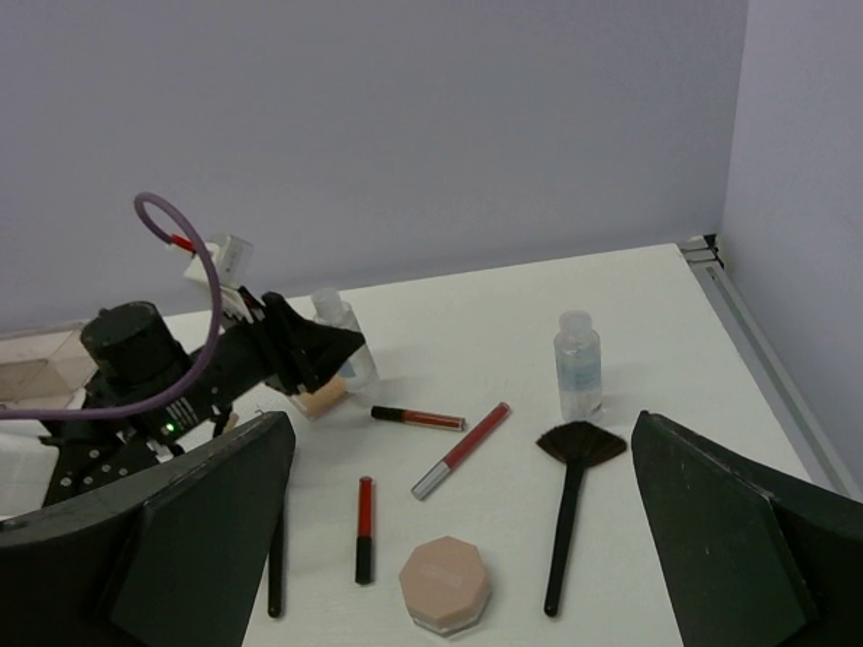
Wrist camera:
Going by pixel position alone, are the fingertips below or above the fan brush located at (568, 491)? above
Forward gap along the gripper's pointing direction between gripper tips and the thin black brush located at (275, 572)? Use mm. 83
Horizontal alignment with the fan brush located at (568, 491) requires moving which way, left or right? right
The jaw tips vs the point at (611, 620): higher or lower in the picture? higher
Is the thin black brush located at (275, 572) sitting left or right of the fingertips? left
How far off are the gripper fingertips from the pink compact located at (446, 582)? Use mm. 309
